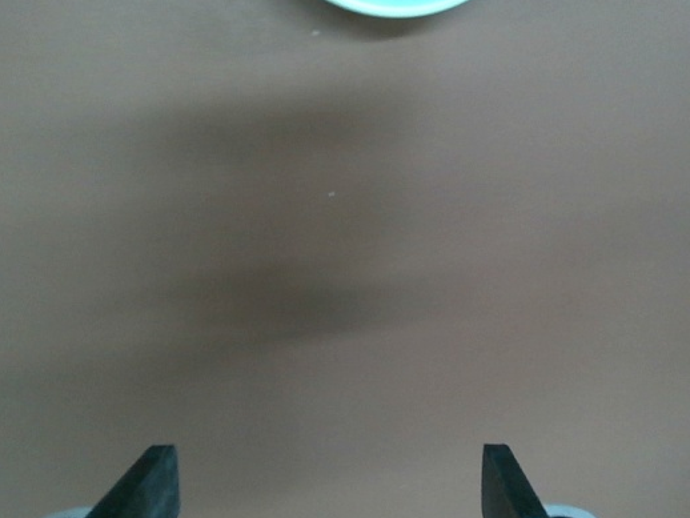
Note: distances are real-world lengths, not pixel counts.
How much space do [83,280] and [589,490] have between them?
39.5cm

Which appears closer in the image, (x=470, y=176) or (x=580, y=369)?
(x=470, y=176)

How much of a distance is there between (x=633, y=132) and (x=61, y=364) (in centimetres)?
36.2

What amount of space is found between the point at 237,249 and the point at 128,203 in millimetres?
62

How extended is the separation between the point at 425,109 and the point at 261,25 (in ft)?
0.308

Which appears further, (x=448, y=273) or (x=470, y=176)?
(x=448, y=273)

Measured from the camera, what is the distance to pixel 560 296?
13.02 inches

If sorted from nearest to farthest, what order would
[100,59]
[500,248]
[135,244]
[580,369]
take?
[100,59]
[135,244]
[500,248]
[580,369]

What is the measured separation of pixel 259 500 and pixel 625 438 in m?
0.277

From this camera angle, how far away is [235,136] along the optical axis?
27.1cm

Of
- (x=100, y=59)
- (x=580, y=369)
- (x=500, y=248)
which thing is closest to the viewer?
(x=100, y=59)

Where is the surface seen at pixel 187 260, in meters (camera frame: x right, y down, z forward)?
(-0.088, 0.001, 0.292)

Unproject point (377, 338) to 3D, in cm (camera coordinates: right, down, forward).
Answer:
(2.1, 5.0, 32.5)

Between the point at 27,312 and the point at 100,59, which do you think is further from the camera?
the point at 27,312

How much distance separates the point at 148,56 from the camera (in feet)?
0.830

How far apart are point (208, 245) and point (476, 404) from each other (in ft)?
0.683

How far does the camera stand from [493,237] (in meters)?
0.310

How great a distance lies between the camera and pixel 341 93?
0.270 m

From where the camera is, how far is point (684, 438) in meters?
0.391

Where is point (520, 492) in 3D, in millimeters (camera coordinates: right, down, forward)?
(41, 55, 119)

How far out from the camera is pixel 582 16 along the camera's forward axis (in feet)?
0.885

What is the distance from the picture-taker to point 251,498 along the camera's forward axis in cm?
35.7

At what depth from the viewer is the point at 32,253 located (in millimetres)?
281
